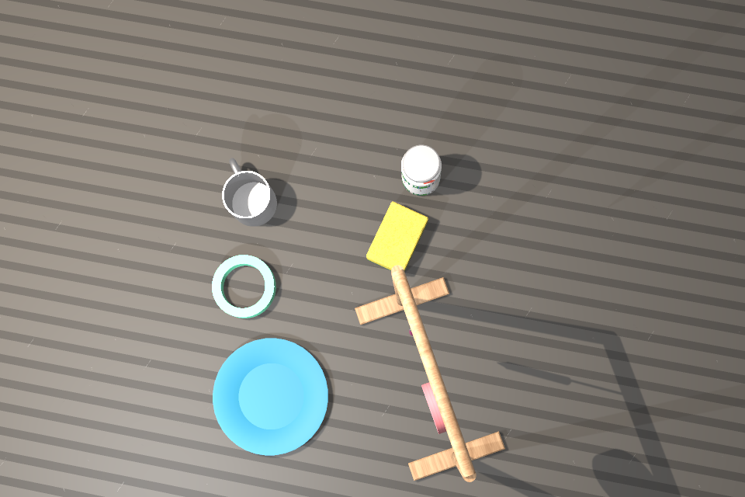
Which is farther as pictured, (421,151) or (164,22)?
(164,22)

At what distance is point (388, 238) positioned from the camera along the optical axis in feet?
5.563

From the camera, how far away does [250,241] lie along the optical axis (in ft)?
5.714

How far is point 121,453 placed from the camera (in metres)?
1.698

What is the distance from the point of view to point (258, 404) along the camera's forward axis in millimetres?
1696

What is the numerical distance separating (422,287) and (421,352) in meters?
0.429

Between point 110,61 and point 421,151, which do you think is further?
point 110,61

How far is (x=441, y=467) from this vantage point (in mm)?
1660

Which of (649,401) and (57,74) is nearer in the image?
(649,401)

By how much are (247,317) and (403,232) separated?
0.302 metres

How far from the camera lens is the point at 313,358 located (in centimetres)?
169.2

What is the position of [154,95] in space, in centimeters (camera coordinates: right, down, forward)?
(-38.8, -27.3, 178.8)

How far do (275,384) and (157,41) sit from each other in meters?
0.649

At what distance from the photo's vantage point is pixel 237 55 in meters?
1.792

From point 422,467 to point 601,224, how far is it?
0.511m

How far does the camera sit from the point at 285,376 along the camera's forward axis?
170.1cm

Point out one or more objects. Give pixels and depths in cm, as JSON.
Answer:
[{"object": "plate", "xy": [270, 396], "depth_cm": 169.7}]

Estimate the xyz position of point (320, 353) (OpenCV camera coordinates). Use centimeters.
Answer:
(-8.9, 17.9, 170.8)
